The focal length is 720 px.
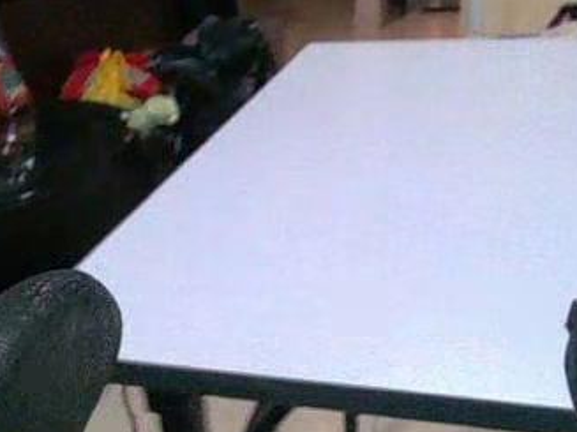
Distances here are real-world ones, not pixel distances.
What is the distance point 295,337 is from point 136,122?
3.475ft

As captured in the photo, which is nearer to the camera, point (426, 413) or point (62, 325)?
point (62, 325)

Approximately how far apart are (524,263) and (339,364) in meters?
0.14

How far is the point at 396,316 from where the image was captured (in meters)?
0.40

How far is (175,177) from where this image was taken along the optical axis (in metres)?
0.60

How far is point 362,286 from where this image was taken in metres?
0.42

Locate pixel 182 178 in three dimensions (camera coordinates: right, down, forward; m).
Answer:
(-0.087, -0.029, 0.592)

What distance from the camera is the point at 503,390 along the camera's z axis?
332mm

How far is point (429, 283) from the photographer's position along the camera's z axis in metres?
0.42

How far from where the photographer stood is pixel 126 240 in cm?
51.1

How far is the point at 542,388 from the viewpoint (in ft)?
1.08

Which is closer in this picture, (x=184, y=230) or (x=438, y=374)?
(x=438, y=374)

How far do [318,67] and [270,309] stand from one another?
0.51 meters

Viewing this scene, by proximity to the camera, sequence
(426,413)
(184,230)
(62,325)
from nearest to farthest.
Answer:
(62,325) < (426,413) < (184,230)

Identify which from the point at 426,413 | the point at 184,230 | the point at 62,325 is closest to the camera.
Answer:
the point at 62,325

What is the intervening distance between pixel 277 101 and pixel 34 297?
0.70 metres

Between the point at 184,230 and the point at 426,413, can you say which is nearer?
the point at 426,413

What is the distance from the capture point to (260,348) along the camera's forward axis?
1.250 feet

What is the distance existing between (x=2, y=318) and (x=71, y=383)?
0.038 feet

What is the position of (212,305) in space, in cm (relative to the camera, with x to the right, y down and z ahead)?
(-4.5, 5.3, 42.4)

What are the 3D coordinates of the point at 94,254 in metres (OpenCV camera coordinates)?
(-0.134, 0.027, 0.498)

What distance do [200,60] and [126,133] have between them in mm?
203

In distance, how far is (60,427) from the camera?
80 mm
